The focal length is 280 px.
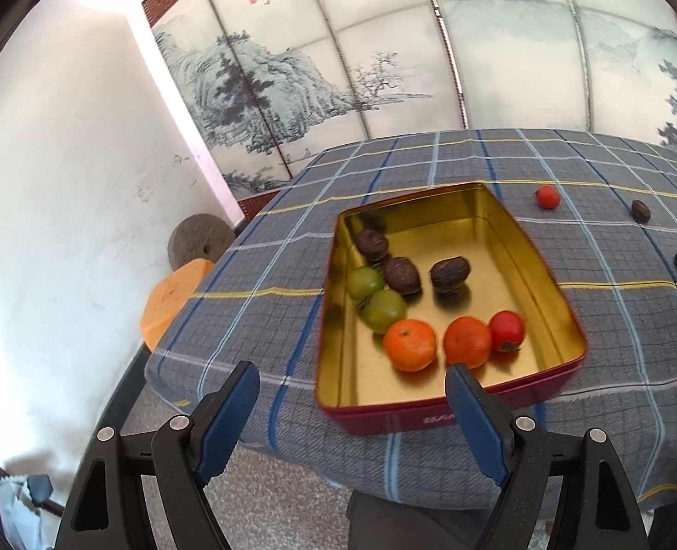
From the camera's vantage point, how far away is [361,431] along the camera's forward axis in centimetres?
17.2

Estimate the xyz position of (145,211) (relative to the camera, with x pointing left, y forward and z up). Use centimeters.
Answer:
(107.6, 128.2, 36.4)

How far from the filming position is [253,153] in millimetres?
1453

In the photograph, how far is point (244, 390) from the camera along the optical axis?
9.5 cm

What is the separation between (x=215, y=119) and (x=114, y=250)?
0.91 m

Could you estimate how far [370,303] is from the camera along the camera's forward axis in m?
0.23

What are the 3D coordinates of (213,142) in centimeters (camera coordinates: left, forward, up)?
(75.7, 146.0, 80.7)

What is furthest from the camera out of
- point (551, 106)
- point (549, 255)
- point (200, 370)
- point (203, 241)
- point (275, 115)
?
point (203, 241)

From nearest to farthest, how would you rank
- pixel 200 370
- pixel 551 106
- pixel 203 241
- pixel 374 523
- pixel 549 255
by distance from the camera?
pixel 374 523 < pixel 549 255 < pixel 200 370 < pixel 551 106 < pixel 203 241

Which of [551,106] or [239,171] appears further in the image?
[239,171]

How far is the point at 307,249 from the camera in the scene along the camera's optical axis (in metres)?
0.38

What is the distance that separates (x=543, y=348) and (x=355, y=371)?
0.15 meters

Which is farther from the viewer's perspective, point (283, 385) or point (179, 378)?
point (179, 378)

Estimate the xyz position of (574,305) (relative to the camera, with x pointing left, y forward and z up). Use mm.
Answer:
(-206, 183, -24)

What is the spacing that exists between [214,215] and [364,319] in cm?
164.5

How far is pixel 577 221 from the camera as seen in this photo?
25.0 centimetres

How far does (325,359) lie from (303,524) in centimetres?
76.7

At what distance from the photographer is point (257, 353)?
273 millimetres

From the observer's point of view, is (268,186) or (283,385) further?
(268,186)

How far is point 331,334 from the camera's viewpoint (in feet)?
0.71

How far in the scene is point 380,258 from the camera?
0.31 m

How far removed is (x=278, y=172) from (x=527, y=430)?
1626 millimetres

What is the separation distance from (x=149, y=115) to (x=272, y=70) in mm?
803
